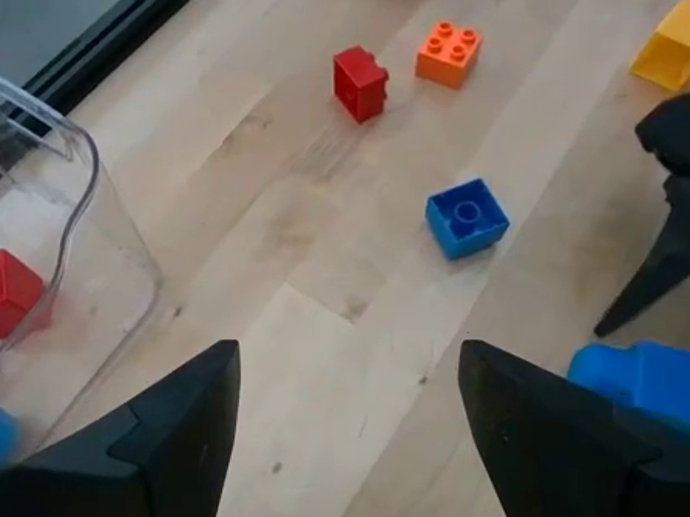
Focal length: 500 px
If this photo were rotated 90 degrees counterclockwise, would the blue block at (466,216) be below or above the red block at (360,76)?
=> above
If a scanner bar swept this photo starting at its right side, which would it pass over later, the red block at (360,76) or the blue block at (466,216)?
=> the red block
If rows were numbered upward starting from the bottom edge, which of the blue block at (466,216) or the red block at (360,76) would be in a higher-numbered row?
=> the red block
